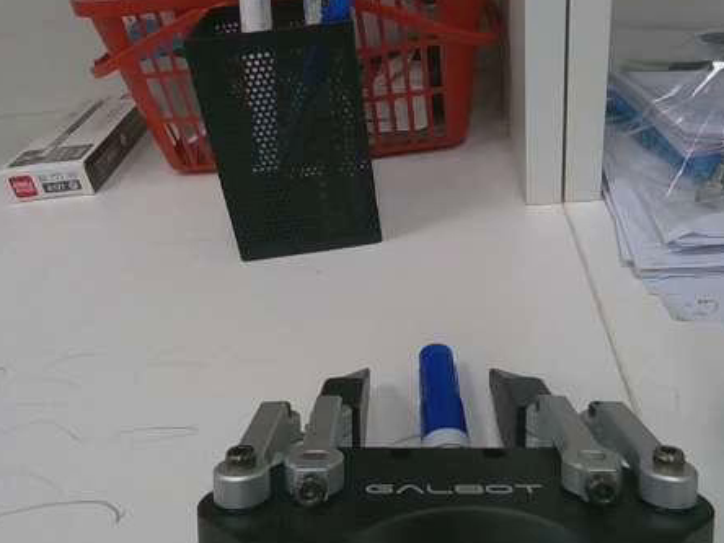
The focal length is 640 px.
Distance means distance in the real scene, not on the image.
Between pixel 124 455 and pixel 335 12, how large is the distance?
0.619 feet

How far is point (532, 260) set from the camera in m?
0.29

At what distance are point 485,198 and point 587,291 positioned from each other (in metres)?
0.10

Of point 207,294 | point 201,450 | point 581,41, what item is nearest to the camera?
point 201,450

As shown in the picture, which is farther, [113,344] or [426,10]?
[426,10]

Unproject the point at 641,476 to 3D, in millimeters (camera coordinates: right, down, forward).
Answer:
(54, 39, 121)

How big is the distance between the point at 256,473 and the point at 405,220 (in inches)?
8.98

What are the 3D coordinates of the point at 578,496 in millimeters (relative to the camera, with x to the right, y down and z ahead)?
(42, 43, 122)

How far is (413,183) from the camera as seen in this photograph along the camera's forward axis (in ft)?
1.22

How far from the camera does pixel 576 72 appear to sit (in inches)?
11.33

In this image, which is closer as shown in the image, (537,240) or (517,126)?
(537,240)

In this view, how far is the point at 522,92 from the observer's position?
31.0 centimetres

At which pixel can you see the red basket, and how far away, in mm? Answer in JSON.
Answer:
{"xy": [393, 0], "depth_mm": 339}

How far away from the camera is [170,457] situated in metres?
0.23

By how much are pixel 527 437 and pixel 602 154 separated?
0.630 ft

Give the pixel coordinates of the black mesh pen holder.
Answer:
(286,132)

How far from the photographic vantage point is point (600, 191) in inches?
12.70

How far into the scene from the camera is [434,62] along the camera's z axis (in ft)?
1.18

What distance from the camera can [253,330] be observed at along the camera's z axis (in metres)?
0.28
